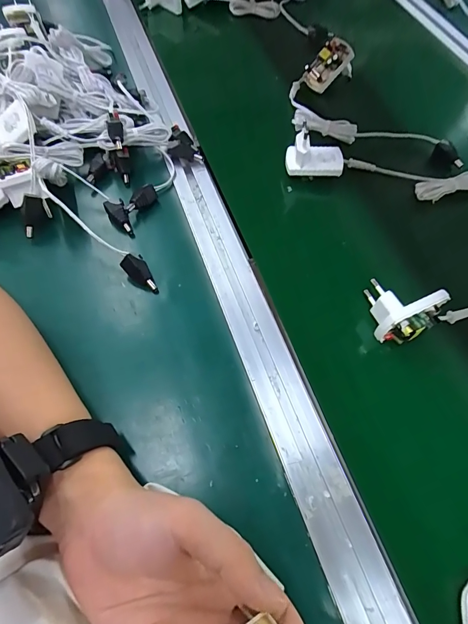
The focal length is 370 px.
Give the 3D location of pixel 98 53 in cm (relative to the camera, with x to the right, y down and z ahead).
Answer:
(-17.7, -33.8, 48.8)

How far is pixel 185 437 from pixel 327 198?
334mm

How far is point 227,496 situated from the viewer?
267mm

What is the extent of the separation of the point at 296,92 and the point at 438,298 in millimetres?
343

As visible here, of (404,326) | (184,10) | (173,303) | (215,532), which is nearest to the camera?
(215,532)

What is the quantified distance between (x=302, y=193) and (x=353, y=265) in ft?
0.48

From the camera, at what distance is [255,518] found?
0.857 feet

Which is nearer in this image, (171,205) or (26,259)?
(26,259)

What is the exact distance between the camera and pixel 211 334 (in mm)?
321

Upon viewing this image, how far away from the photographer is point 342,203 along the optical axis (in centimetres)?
46.6

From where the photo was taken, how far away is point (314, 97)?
501 millimetres

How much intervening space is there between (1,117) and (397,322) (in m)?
0.43

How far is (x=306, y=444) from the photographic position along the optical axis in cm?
28.5

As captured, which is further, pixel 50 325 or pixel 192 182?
pixel 192 182

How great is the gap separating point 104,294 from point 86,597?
220 millimetres

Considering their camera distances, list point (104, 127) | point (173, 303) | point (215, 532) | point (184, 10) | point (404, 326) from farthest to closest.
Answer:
point (184, 10)
point (104, 127)
point (173, 303)
point (404, 326)
point (215, 532)

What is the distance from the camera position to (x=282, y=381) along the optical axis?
0.31 m

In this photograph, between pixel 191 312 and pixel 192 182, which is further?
pixel 192 182

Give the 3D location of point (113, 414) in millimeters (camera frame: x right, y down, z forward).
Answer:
(-93, 79, 288)

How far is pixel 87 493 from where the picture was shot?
0.713 ft

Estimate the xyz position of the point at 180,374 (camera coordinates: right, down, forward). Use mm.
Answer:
(-44, 51, 305)

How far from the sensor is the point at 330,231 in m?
0.50

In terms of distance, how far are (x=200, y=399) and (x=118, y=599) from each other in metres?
0.13
